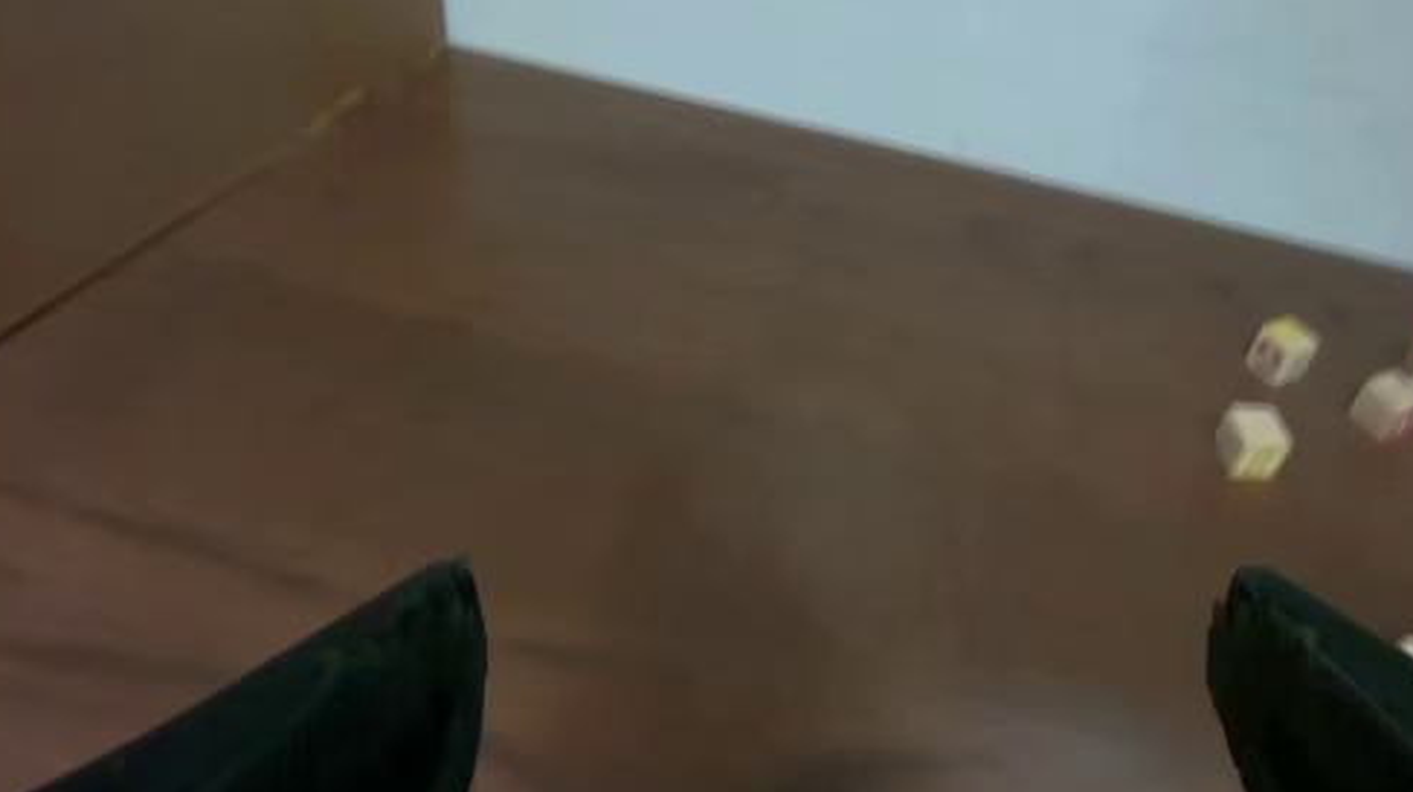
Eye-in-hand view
The width across the block at (1254, 436) works out to 41 millimeters.
